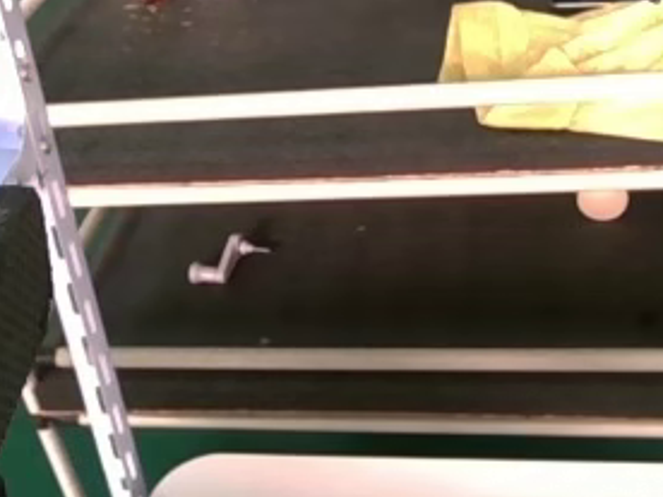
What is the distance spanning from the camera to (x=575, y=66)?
1.226 meters

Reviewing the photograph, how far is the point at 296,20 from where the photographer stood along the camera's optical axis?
158.4cm

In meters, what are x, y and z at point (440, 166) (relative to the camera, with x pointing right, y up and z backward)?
(0.127, 0.097, -1.221)

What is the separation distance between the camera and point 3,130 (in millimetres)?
676

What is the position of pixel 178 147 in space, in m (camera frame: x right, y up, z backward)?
(-0.189, 0.126, -1.286)

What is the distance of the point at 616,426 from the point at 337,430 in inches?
14.97

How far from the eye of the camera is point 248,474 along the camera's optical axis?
2.768 ft

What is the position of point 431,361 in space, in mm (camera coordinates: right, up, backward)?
(143, -160, -1526)

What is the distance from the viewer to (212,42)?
5.060 ft

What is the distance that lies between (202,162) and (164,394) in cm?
43.8

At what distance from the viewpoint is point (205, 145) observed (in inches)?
50.61

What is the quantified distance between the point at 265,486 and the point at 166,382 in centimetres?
75.9

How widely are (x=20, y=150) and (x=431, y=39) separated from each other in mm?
861

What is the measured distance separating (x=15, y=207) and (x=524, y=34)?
1248mm

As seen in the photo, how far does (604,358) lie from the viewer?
1.512 meters

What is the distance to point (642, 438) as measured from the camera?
4.762ft

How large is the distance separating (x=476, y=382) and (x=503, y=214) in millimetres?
397

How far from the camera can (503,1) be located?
1.504m
